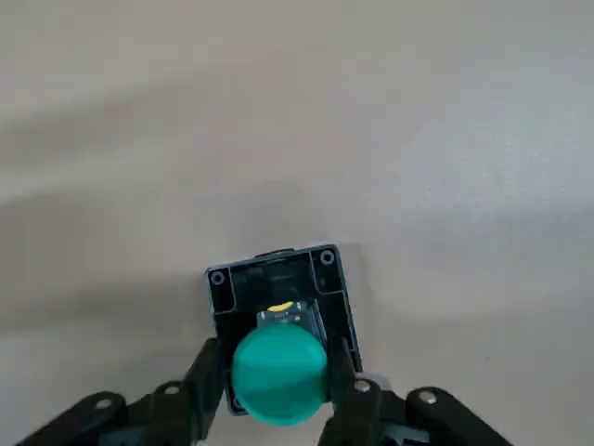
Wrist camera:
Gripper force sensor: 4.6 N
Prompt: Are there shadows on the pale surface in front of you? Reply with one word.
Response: Yes

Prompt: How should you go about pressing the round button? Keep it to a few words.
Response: Push gently, straight onto its centre.

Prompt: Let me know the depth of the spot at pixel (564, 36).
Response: 20.5 cm

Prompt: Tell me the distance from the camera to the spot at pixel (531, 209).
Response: 20.2 cm

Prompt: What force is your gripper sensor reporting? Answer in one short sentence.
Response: My gripper force sensor reads 4.6 N.

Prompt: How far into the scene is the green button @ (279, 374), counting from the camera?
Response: 14.0 cm

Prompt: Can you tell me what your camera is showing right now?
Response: I see a round green button on an open black housing between my black gripper fingers, above a plain pale surface.

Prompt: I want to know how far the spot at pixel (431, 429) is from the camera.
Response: 9.1 cm

